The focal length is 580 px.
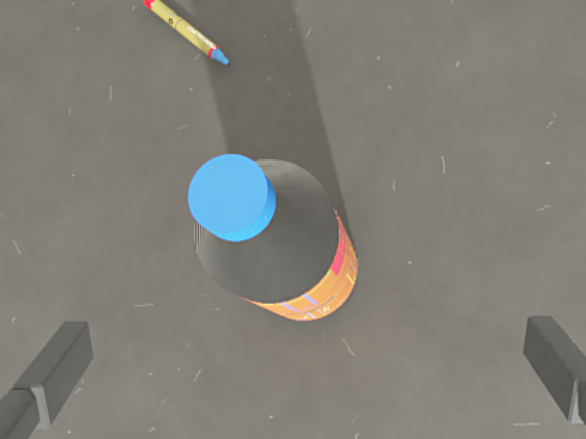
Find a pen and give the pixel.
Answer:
(186, 29)

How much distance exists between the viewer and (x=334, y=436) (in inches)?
13.60

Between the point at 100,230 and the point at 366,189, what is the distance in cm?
18.8

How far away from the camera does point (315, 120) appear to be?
1.313ft

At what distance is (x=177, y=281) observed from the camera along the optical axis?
390 millimetres

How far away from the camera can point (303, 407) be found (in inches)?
13.91

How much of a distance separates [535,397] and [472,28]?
24.1 cm

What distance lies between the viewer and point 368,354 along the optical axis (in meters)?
0.354

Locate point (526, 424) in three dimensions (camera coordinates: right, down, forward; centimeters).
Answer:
(13.3, 11.6, 32.6)

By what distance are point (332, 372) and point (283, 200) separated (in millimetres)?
162

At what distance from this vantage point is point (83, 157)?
430 mm

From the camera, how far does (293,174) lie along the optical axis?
0.253 metres

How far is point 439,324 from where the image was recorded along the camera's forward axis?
0.350 meters

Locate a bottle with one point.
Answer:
[272,237]

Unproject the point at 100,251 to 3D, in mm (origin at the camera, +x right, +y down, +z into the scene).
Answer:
(-134, 23, 408)

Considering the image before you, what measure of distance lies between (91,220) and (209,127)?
0.348ft
